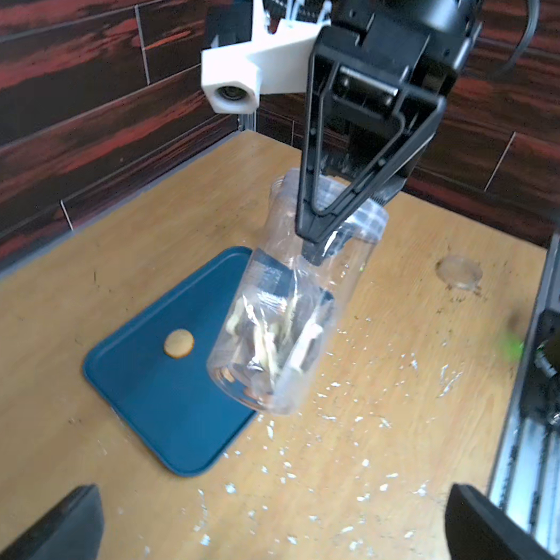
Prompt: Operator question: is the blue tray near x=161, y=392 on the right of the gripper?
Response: no

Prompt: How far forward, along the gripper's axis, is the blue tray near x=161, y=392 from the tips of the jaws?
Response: Looks like 287 millimeters.

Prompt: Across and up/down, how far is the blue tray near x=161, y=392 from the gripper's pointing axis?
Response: It's 132 millimeters left and 207 millimeters down.

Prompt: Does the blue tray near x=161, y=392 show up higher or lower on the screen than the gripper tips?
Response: The blue tray near x=161, y=392 is higher in the photo.

